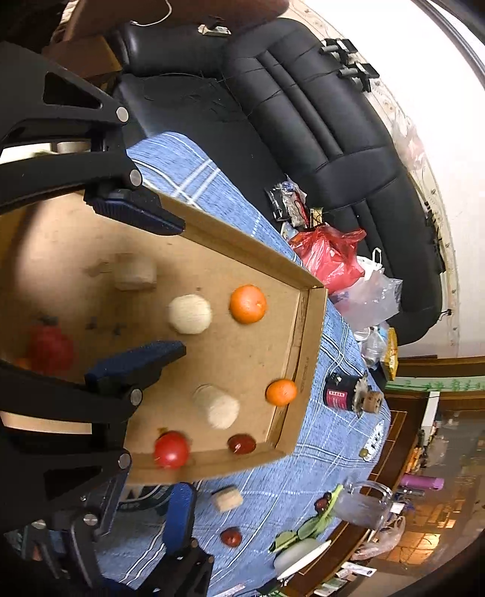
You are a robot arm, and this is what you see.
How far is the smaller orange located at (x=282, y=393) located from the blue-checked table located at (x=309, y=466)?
approximately 20.5cm

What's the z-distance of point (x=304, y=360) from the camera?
approximately 23.8cm

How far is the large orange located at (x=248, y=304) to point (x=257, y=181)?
approximately 69.3cm

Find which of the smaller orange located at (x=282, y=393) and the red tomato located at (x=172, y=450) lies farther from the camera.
the smaller orange

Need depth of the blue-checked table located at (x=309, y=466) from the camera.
approximately 27.6cm

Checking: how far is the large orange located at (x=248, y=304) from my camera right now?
approximately 19.4cm

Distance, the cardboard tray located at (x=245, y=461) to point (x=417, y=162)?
approximately 109.7cm

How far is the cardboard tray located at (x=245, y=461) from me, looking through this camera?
approximately 18.2cm

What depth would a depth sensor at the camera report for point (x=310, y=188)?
approximately 85.0cm

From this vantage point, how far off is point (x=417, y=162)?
approximately 62.9cm

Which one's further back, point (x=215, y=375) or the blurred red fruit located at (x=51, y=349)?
point (x=215, y=375)

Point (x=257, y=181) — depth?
approximately 76.1cm

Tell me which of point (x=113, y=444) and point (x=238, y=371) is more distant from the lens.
point (x=238, y=371)

